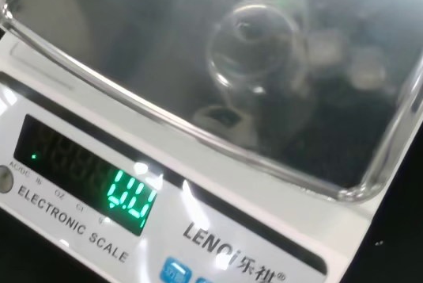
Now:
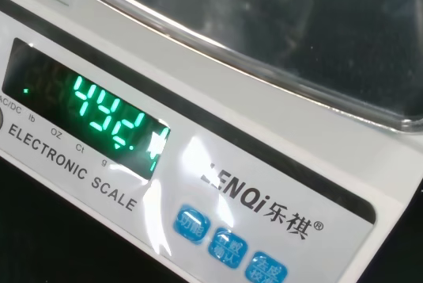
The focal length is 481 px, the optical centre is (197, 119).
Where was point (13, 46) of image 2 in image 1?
[25, 120]
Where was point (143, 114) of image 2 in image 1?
[134, 179]
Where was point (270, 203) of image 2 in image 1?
[241, 257]
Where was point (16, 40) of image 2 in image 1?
[27, 115]
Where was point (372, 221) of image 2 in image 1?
[325, 273]
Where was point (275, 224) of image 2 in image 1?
[245, 275]
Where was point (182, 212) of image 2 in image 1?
[167, 264]
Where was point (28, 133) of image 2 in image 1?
[35, 194]
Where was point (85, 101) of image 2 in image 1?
[85, 167]
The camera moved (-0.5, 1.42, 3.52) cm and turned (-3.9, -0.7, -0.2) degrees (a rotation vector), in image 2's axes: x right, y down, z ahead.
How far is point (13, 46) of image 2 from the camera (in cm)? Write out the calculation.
Same point in image 1: (25, 120)
Lens distortion: small
Without the rotation = (25, 120) rotated by (3.9, 0.7, 0.2) degrees = (31, 87)
Shift in y = 87 - 46 = 41 px
Pixels from centre = 87 - 119 = -32 px
Depth = (focal length × move down - pixels from centre × move ahead) / shift = (481 × 1.42 - (-32) × 3.52) / 41 = (683.02 - (-112.64)) / 41 = 795.66 / 41 = 19.4 cm
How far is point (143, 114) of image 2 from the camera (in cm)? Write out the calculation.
Same point in image 1: (134, 179)
Lens distortion: small
Without the rotation = (134, 179) rotated by (3.9, 0.7, 0.2) degrees = (140, 146)
Shift in y = 146 - 114 = 32 px
Pixels from centre = 146 - 119 = 27 px
Depth = (focal length × move down - pixels from centre × move ahead) / shift = (481 × 1.42 - 27 × 3.52) / 32 = (683.02 - 95.04) / 32 = 587.98 / 32 = 18.4 cm
